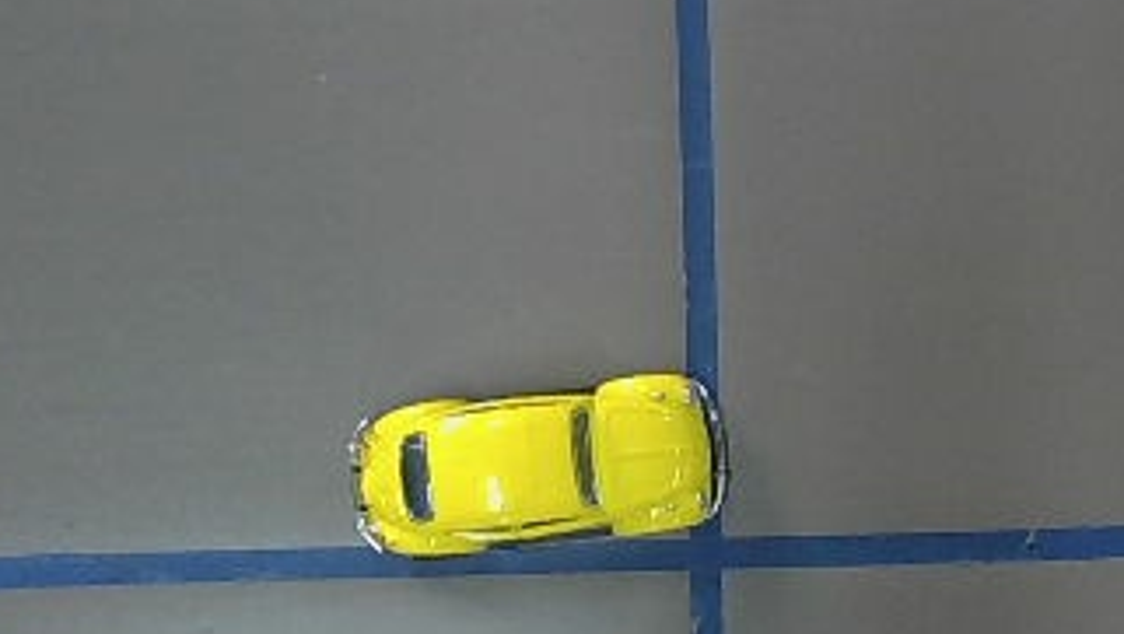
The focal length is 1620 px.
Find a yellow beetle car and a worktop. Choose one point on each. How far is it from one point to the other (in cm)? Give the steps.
Yellow beetle car: pixel (540, 471), depth ≈ 46.8 cm
Worktop: pixel (1090, 152), depth ≈ 50.6 cm
Offset in the image plane ≈ 19.7 cm
Depth offset = 50.6 − 46.8 = 3.8 cm
Straight-line distance = √(offset in the image plane² + depth offset²) = √(19.7² + 3.8²) = 20.1 cm
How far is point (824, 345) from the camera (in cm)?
50.7
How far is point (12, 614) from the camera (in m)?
0.506
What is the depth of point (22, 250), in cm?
50.5
